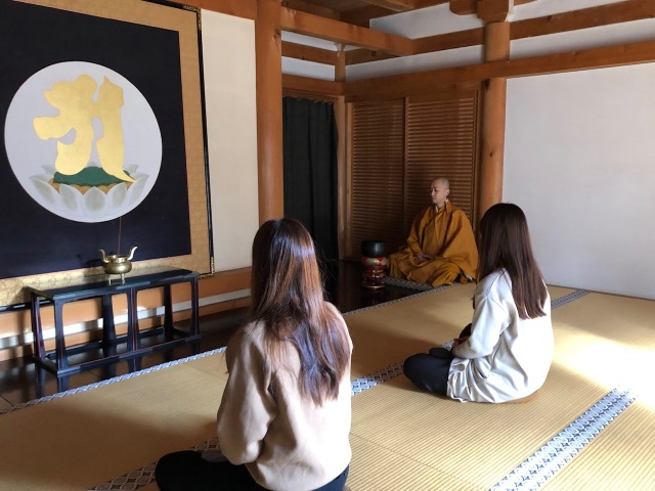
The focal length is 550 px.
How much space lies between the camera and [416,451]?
6.77 ft

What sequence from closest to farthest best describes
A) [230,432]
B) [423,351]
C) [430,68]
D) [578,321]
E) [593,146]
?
[230,432], [423,351], [578,321], [593,146], [430,68]

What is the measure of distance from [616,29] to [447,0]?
1.62m

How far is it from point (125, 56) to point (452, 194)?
3.36 metres

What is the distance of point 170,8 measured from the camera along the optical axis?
380 cm

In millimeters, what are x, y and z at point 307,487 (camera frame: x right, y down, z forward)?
(-50, 600, 1374)

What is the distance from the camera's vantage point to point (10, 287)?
10.5 feet

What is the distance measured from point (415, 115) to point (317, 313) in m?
4.83

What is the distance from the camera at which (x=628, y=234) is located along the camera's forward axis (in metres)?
4.52

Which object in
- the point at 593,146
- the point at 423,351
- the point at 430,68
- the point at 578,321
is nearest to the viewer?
the point at 423,351

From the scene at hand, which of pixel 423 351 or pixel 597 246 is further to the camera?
pixel 597 246

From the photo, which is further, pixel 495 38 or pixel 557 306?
pixel 495 38

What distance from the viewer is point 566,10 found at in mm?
4688

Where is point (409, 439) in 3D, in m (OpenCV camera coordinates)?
(0.32, 0.75, 2.15)

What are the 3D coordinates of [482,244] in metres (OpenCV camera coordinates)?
(0.63, 0.00, 2.25)

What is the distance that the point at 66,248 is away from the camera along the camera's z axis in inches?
134

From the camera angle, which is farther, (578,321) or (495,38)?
(495,38)

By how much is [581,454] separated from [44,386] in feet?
8.13

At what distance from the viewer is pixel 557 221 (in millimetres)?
4934

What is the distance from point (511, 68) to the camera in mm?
4984

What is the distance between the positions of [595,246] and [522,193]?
0.80 meters

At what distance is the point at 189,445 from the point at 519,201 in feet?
13.2

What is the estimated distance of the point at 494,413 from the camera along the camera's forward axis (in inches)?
92.7
